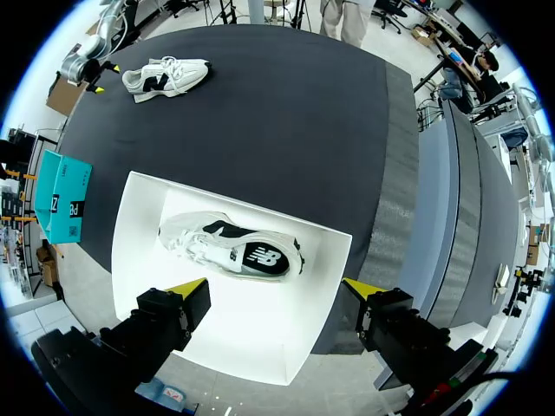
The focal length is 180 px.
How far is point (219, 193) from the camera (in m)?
0.380
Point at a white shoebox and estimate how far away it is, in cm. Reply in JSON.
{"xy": [257, 334], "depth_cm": 36.2}
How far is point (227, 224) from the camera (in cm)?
32.2
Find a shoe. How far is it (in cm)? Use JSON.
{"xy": [205, 237], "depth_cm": 29.0}
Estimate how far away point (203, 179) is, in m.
0.381
